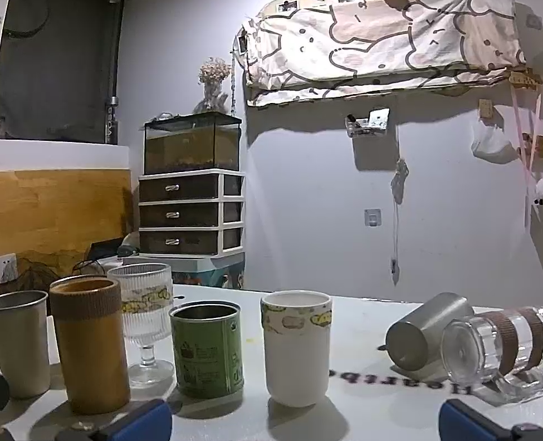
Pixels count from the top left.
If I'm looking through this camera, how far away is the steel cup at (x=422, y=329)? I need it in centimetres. 41
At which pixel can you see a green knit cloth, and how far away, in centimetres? can't see any green knit cloth
